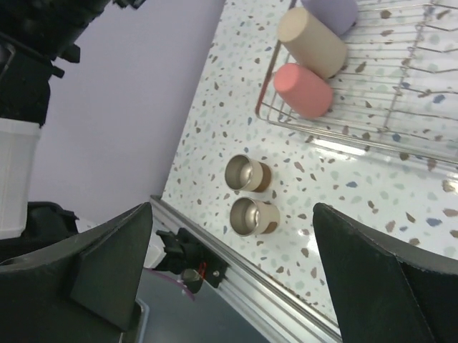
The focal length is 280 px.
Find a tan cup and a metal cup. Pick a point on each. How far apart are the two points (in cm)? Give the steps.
Tan cup: at (244, 221), depth ≈ 59.8 cm
Metal cup: at (240, 167), depth ≈ 63.2 cm
Gap across the image ≈ 11.6 cm
Depth gap = 63.2 - 59.8 = 3.4 cm
Total distance = sqrt(gap across the image^2 + depth gap^2) = sqrt(11.6^2 + 3.4^2) = 12.1 cm
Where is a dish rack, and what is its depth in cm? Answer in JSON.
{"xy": [395, 103], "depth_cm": 48.1}
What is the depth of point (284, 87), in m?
0.48
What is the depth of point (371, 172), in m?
0.49
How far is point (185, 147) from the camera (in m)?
0.85
